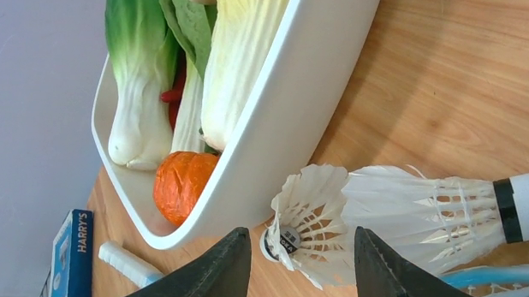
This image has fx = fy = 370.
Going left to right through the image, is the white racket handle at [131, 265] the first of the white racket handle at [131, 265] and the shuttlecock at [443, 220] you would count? yes
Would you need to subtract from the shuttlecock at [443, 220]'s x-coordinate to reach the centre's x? yes
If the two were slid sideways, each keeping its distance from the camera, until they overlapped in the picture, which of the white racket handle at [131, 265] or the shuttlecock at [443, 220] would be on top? the shuttlecock
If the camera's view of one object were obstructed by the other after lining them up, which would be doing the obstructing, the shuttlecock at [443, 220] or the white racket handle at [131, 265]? the shuttlecock
